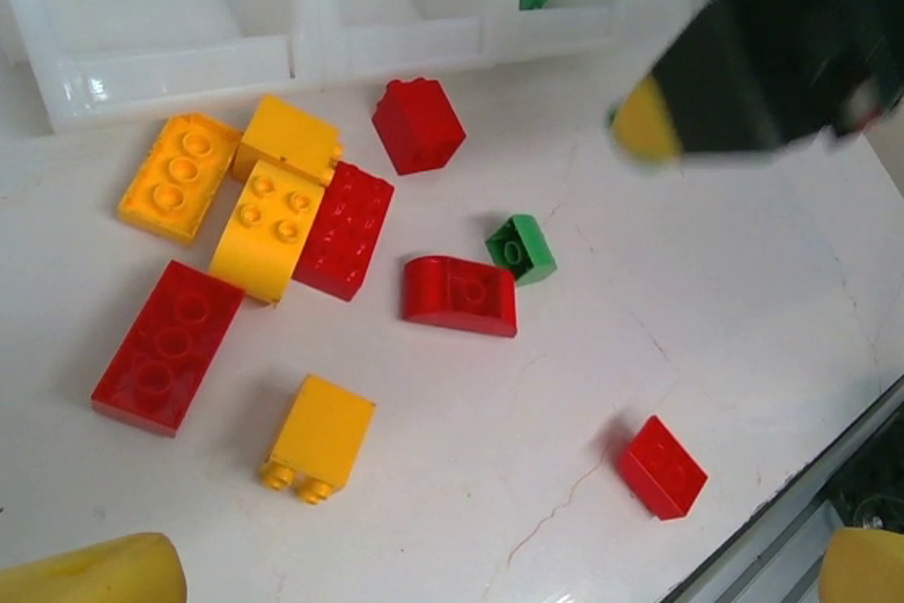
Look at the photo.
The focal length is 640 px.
- hand lined up w/ the green lego at (518, 250) to within 2 cm? Reply YES or NO.
- NO
- Would moving the gripper 27 cm in its pointing direction leave it still before the red lego at (147, 388)? Reply YES or NO.
- NO
- Please give the horizontal and the vertical move that line up the jaws with the yellow brick at (168, 198). Answer in cm. Tell me briefly.
- I'd say 14.4 cm to the left and 0.2 cm up.
- Would moving the gripper 40 cm in its pointing direction leave it still before the yellow brick at (168, 198)? Reply YES or NO.
- NO
- Give the along-axis distance from the fingertip plane to the green lego at (518, 250). Answer in cm. Tell me briefly.
- Around 26.9 cm forward.
